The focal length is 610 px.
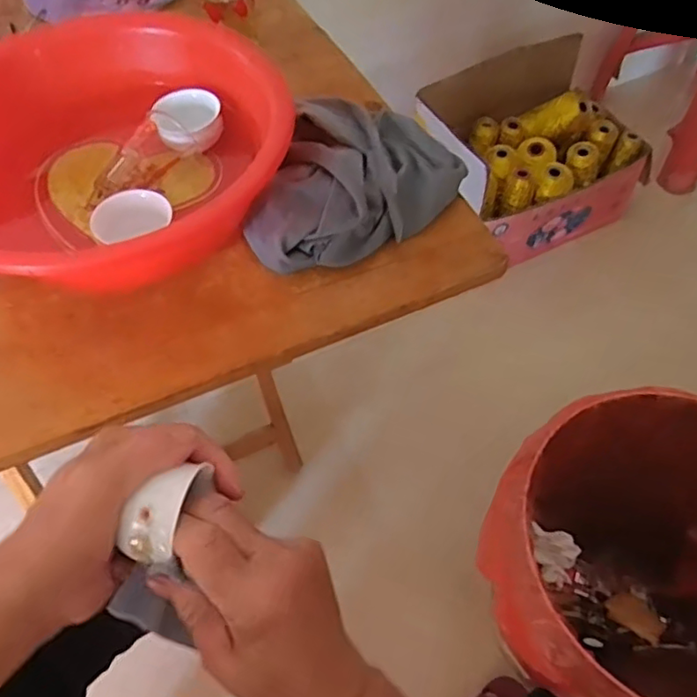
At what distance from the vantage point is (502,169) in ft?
3.43

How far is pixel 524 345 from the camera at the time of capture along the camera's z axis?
56.05 inches

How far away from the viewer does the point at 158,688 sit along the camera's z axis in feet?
2.48

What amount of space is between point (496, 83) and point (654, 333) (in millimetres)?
577

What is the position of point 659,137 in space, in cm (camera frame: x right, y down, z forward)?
(70.6, -47.8, 139.0)

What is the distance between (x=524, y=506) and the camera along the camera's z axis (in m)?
0.58

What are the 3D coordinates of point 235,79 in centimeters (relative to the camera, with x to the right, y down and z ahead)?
(-8.5, -20.3, 46.2)

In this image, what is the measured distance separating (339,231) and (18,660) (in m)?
0.31

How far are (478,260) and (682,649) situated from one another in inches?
22.55

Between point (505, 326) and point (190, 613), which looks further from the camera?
point (505, 326)

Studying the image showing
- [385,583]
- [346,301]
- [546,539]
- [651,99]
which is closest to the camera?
[346,301]

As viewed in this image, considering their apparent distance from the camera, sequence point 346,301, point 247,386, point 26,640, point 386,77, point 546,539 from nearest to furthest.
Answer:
point 26,640, point 346,301, point 546,539, point 247,386, point 386,77

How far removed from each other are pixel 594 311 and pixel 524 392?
0.23 meters

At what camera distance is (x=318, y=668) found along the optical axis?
28.8 centimetres

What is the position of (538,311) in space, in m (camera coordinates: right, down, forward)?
(0.438, -0.084, 1.414)

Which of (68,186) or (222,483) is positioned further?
(68,186)

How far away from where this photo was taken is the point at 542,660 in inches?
21.56

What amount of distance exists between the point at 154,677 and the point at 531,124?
1.04 metres

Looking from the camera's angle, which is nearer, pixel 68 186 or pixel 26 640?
pixel 26 640

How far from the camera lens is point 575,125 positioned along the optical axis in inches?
41.93

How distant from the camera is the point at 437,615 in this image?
2.718 ft

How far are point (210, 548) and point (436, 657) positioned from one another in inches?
25.02

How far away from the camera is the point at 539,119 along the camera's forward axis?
3.560 ft
